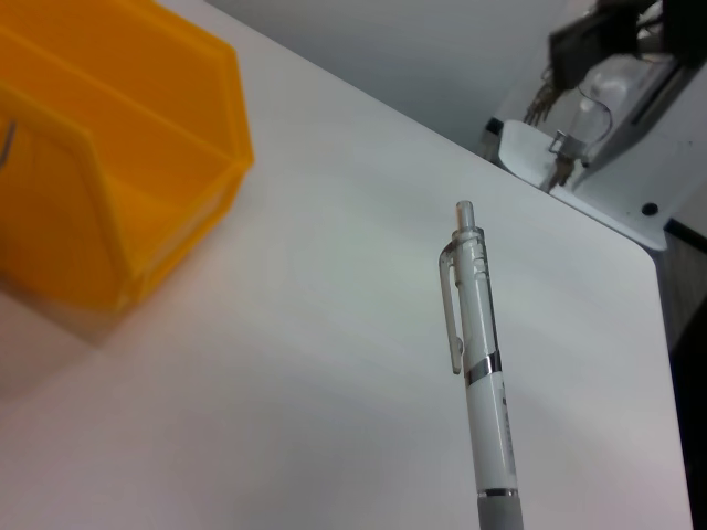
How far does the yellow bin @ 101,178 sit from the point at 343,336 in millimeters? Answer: 193 mm.
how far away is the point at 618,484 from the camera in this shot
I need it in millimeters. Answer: 437 mm.
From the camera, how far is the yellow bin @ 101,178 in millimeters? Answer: 293 mm.
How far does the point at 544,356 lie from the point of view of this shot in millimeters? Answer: 505 mm.
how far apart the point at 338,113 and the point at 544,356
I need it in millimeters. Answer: 309 mm.
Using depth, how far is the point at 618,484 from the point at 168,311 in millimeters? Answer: 304 mm.
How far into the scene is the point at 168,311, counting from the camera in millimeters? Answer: 390 mm.
